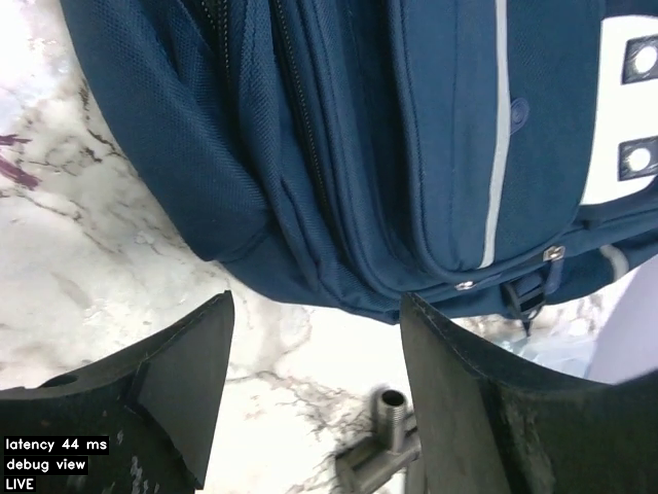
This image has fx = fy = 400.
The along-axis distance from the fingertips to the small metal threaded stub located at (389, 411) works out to 0.011 m.
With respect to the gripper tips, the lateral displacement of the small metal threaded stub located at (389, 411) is 0.045 m to the right.
